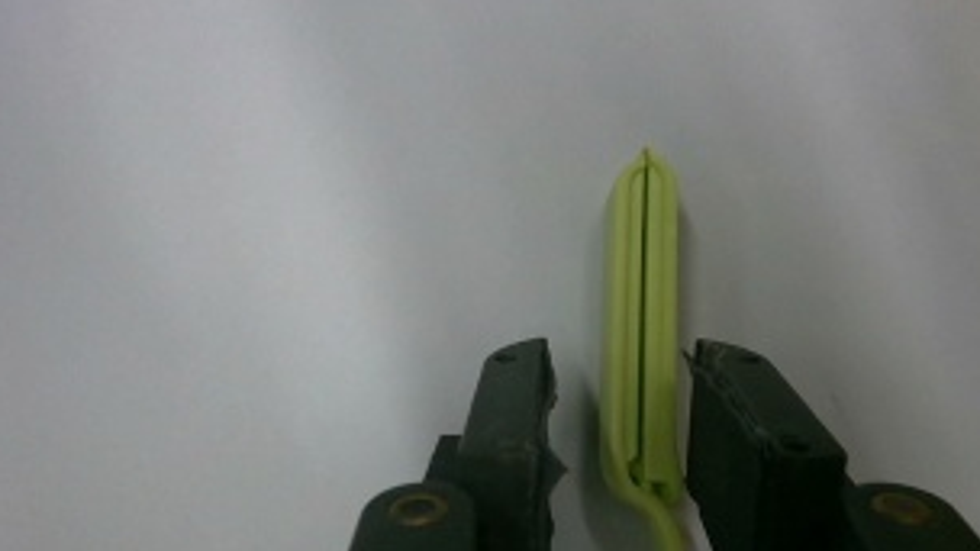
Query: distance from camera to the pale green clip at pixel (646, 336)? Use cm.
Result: 11.0 centimeters
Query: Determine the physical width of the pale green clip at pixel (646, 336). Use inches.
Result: 0.5 inches
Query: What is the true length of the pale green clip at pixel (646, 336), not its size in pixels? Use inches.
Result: 2.2 inches
